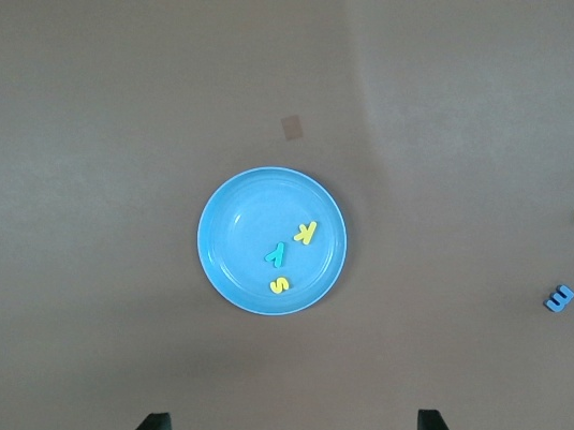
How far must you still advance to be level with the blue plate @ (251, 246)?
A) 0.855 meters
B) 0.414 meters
B
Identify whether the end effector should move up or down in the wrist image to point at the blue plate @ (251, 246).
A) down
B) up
B
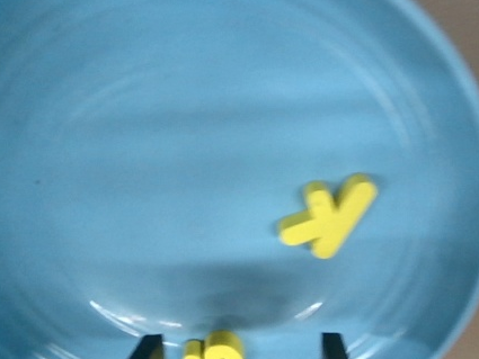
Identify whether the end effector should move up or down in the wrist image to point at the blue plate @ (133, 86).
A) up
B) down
A
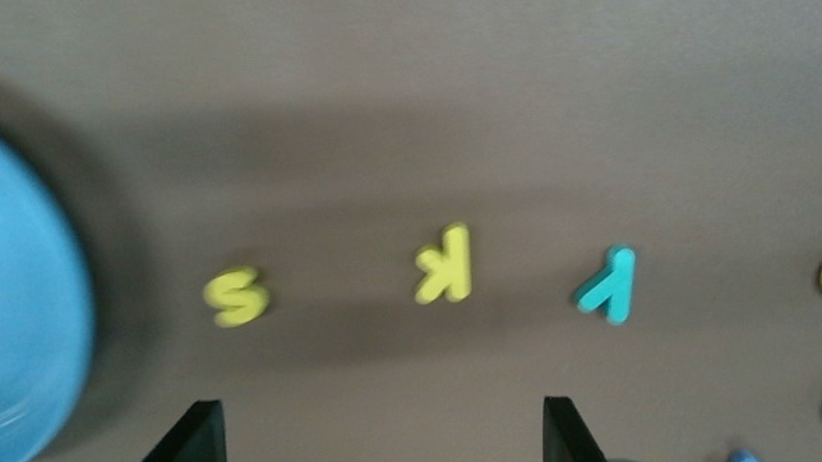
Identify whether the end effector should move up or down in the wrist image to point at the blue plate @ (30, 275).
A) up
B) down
A
